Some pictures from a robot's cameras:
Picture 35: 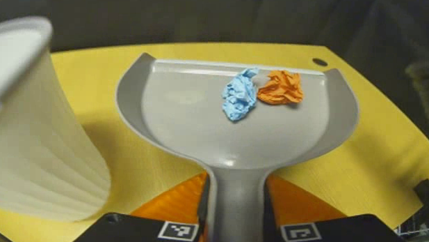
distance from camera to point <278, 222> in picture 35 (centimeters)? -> About 8.4 centimeters.
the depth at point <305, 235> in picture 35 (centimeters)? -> Depth: 6.6 centimeters.
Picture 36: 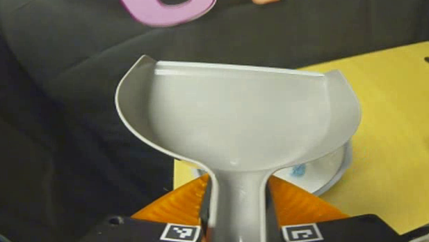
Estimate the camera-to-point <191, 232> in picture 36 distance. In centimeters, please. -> Looks like 7.3 centimeters.
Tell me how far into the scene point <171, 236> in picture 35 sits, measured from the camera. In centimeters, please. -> 7.1 centimeters, roughly.
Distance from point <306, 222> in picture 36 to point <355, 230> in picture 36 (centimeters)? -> About 2.4 centimeters.
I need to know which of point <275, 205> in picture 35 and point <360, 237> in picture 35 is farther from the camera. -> Point <275, 205> in picture 35 is further.
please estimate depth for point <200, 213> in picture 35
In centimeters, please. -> 9.5 centimeters.
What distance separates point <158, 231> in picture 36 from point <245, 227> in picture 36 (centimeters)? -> ~4.6 centimeters
